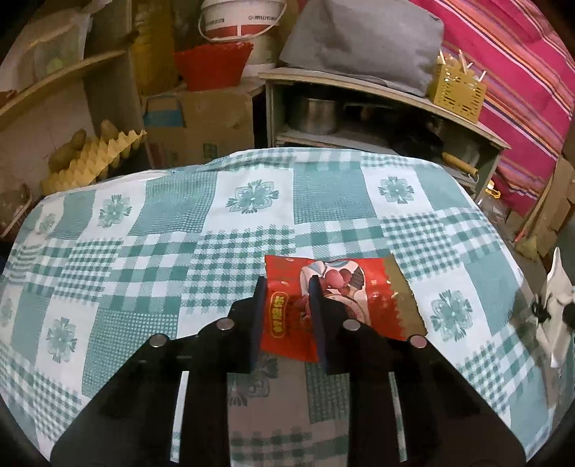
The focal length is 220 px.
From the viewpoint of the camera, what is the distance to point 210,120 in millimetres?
458

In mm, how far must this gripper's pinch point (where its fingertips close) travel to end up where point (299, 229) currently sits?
64

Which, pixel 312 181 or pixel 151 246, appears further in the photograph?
pixel 312 181

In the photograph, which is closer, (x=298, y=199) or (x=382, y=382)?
(x=382, y=382)

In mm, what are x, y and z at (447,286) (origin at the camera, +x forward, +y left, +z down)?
(144, -132, 48)

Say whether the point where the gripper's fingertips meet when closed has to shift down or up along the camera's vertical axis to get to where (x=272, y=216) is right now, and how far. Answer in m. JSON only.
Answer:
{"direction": "up", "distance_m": 0.046}

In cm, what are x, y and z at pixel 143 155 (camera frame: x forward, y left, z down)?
(52.5, 42.3, -21.6)

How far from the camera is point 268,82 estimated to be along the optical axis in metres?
0.484

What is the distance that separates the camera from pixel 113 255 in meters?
0.153

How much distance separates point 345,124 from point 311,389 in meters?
0.788

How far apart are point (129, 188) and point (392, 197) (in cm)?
29.2

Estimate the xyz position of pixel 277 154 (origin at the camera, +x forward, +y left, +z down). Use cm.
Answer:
(22.9, 1.0, -8.0)

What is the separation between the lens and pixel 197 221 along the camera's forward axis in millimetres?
184

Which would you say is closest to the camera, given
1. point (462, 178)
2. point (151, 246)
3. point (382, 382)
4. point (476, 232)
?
point (382, 382)

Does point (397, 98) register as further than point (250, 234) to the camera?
Yes

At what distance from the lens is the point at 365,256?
0.546 feet

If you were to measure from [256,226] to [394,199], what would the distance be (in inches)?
5.80

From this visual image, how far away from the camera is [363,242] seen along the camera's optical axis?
17.6 centimetres

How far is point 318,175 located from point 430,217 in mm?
131

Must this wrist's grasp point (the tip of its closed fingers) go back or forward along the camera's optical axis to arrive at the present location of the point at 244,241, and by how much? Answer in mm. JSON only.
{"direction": "forward", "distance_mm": 40}

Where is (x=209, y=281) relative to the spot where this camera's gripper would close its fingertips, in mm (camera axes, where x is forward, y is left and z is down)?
(14, 54, 2)

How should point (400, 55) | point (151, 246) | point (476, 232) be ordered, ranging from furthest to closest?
1. point (400, 55)
2. point (476, 232)
3. point (151, 246)

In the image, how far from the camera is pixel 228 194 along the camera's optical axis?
0.673 ft

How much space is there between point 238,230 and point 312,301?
0.105 metres

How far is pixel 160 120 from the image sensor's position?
478 mm

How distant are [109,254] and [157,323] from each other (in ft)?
0.299

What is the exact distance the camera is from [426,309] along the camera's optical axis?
0.434 ft
